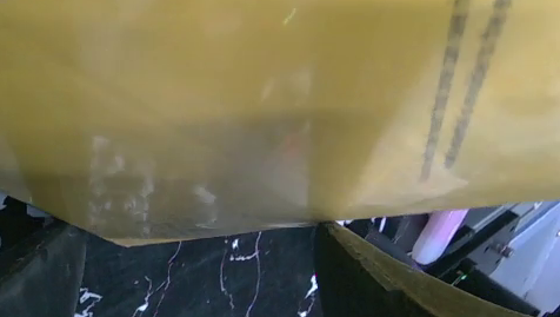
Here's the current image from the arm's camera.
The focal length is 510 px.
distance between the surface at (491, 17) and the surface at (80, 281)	127mm.
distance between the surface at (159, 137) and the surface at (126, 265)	102mm.
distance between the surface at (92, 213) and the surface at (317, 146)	55mm.
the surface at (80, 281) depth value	143mm.
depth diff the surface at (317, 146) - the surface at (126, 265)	-77mm.
